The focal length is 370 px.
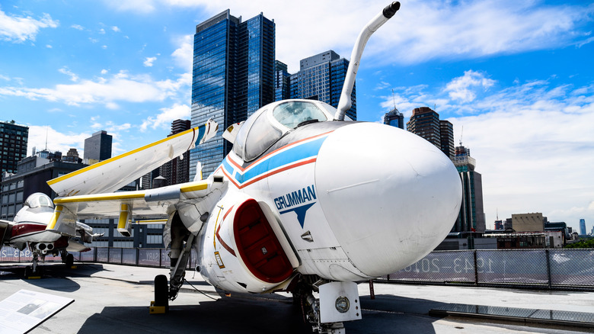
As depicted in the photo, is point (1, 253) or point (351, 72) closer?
point (351, 72)

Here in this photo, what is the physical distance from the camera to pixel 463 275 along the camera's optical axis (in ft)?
43.6

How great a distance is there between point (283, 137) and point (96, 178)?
6439mm

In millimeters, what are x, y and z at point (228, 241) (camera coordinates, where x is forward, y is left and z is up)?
(5305, 985, -1061)

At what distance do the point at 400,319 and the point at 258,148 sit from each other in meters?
5.21

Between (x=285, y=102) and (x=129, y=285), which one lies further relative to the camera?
(x=129, y=285)

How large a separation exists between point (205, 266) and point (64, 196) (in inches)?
195

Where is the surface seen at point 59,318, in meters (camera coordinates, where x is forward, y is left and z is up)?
(8.41, 5.39, -3.43)

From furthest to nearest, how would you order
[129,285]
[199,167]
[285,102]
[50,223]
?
[129,285]
[199,167]
[50,223]
[285,102]

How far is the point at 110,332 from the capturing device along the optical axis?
713 centimetres

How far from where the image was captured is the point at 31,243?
17.9 m

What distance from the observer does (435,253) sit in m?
13.7

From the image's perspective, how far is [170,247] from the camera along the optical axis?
957 centimetres

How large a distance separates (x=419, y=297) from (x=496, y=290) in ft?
10.5

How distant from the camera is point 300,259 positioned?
4.79 m

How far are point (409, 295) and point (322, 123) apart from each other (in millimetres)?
8507

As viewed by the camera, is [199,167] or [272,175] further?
[199,167]

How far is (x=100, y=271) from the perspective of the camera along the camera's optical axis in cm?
2177

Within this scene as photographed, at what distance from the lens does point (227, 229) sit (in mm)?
5277

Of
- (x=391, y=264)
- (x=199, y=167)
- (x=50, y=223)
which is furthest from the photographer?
(x=199, y=167)

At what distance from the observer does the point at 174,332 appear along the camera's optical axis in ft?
23.2

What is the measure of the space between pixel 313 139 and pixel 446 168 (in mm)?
1481

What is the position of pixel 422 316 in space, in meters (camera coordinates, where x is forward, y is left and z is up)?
(8.33, -2.81, -3.34)
